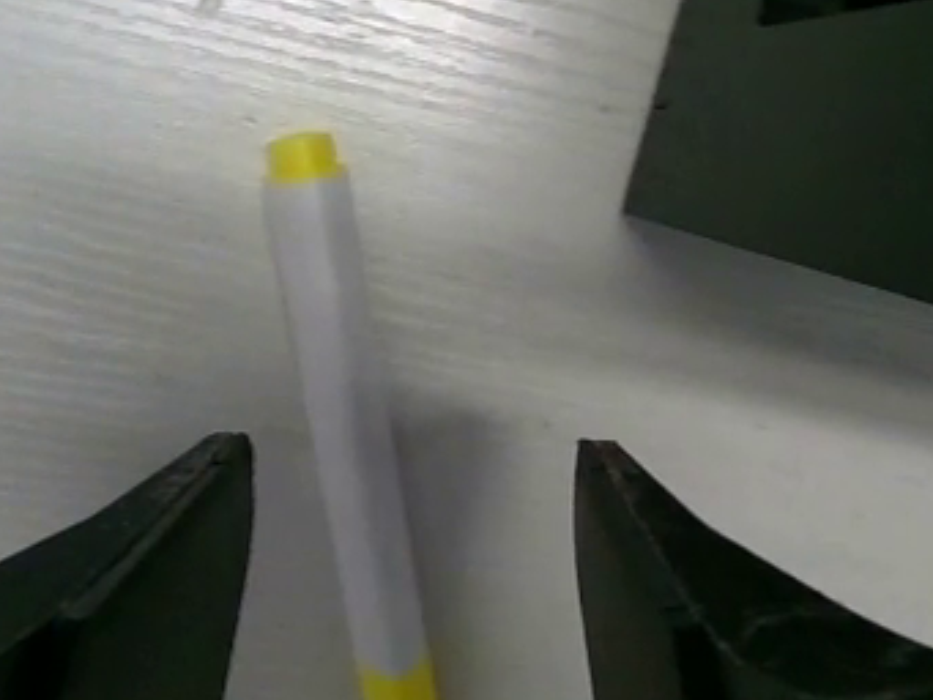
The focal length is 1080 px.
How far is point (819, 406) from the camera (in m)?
0.198
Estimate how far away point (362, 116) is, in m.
0.174
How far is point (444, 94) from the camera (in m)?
0.176
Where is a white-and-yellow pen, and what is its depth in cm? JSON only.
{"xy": [313, 228], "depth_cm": 17.2}
